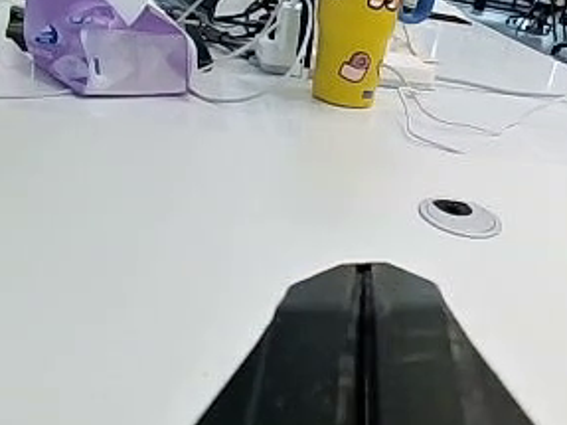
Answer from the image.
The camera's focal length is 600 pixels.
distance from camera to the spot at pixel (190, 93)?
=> 0.591 meters.
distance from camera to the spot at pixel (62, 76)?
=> 0.547 meters.
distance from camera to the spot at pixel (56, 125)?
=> 0.463 meters.
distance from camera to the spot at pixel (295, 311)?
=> 0.079 meters.
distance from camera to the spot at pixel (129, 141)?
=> 0.459 meters.
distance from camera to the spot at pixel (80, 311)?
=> 0.268 meters.
